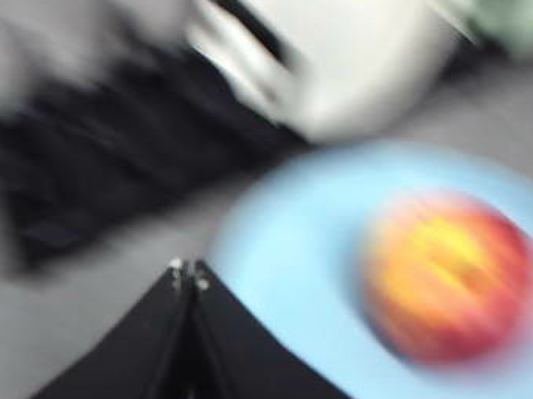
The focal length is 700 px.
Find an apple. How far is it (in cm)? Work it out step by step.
Pixel: (451, 278)
Endpoints: (452, 196), (452, 365)
Size in pixels = 365 - 196 = 169 px
Real size ≈ 7.1 cm
Distance = focal length × real size / size in pixels = 700 × 7.1 / 169 = 29.4 cm
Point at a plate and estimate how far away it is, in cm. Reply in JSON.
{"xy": [302, 233], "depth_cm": 37.7}
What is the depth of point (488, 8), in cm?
44.4
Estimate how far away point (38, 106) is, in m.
0.433
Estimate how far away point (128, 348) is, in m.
0.095
